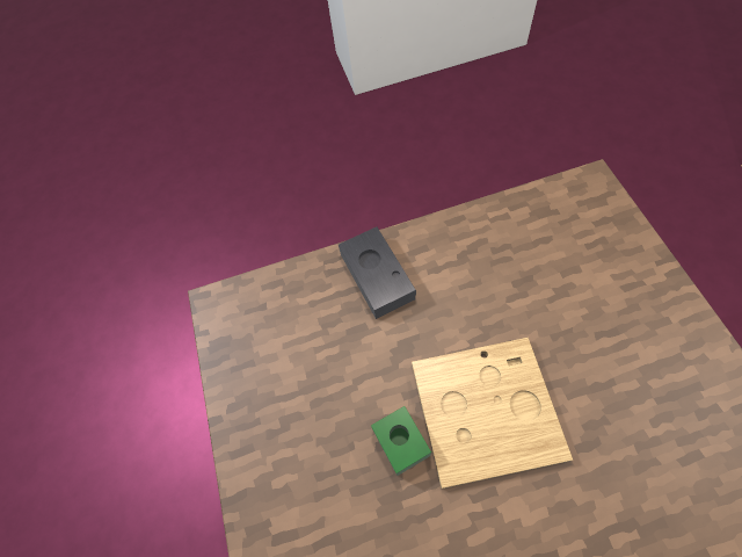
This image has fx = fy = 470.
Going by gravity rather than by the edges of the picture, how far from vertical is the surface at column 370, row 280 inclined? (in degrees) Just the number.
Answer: 90
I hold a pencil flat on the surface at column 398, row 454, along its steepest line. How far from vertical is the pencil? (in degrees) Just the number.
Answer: 90
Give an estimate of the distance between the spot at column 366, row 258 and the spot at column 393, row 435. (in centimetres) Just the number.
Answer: 32
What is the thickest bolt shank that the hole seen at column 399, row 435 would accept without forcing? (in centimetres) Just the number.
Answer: 3
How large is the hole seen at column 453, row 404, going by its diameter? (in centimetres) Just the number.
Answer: 4
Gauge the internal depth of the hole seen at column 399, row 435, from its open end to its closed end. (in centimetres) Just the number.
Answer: 3
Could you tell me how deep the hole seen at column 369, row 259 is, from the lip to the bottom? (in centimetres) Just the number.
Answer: 1
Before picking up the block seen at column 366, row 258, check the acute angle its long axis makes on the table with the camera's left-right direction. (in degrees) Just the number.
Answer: 64
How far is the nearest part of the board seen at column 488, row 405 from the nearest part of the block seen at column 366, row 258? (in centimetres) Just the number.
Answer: 10
